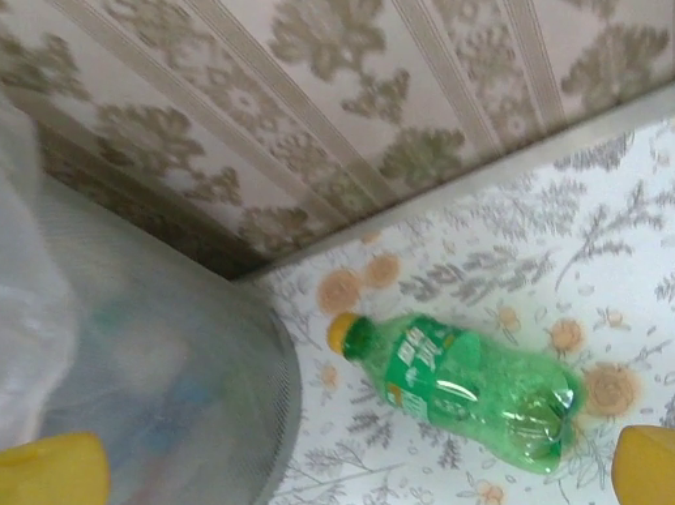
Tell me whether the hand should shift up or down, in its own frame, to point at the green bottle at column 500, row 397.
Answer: Shift down.
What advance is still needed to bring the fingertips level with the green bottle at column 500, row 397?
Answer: 6 inches along the approach axis.
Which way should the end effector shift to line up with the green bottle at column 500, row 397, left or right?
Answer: Easy: right.
